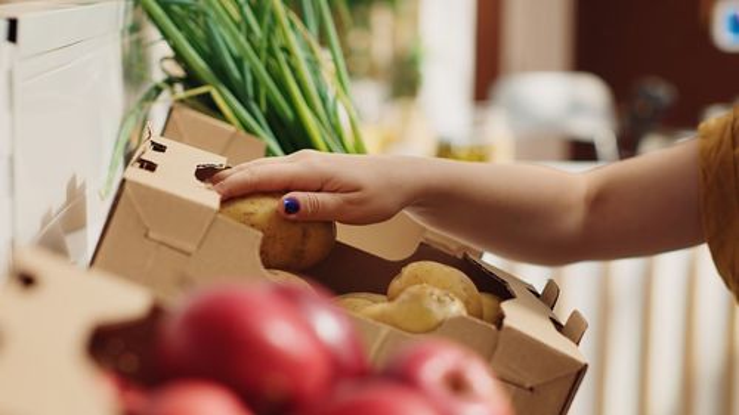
Operator: How much farther than the red apple seen at (247,347) is the potato seen at (283,232) from the camera?
Robot: roughly 43 cm
Operator: Distance between pixel (522,338) and the red apple seen at (247,347) please
Robot: roughly 34 cm
Operator: Give me the range from the camera to pixel (263,89).
Robot: roughly 177 cm
Operator: At what distance from the camera does pixel (501,237) appear?
Robot: roughly 171 cm
Operator: How far does the camera sit from pixel (73,281)?
Robot: roughly 100 cm
